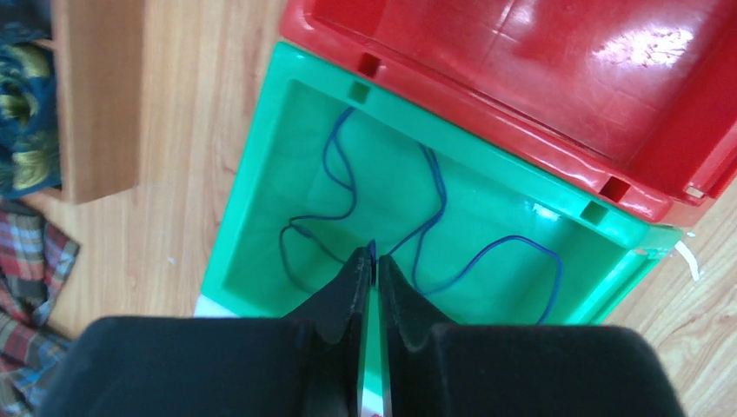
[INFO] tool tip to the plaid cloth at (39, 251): 31.0 cm
